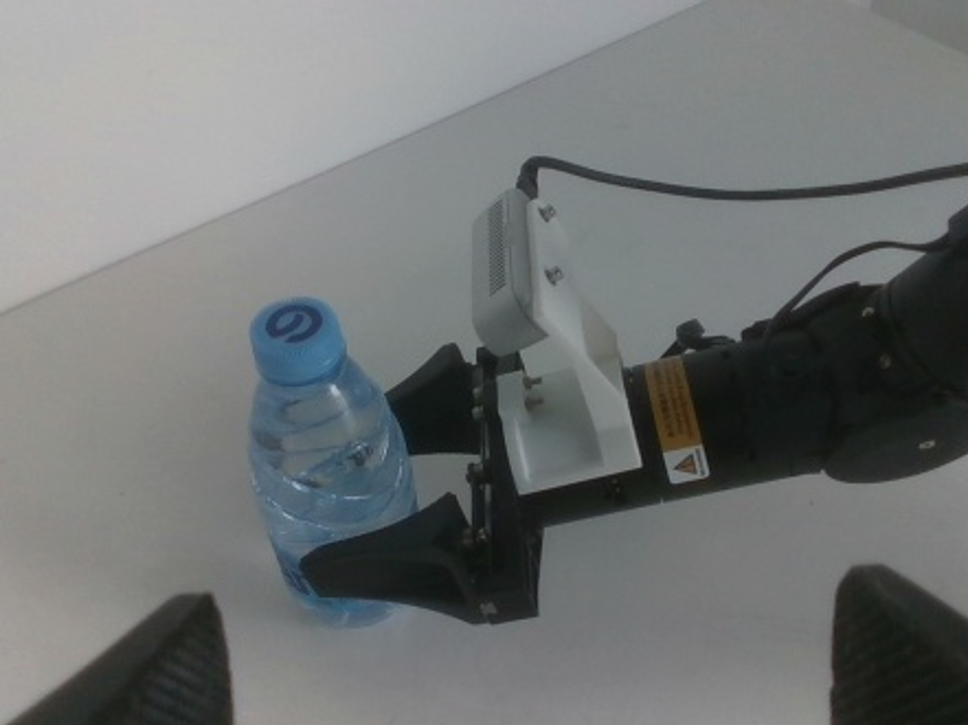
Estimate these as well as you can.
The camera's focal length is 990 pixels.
**If you had to nudge the bottle at (330, 464) into the gripper's reach, which direction, left or right, in the camera frame would you nudge it?**
right

**If you stood opposite the camera facing the lens, which side is the bottle at (330, 464) on, right or left?**
right

**If you guide a person facing the camera toward the cap at (297, 337) by clock directions, with 12 straight ahead, is it closer to 9 o'clock or 3 o'clock?**
3 o'clock

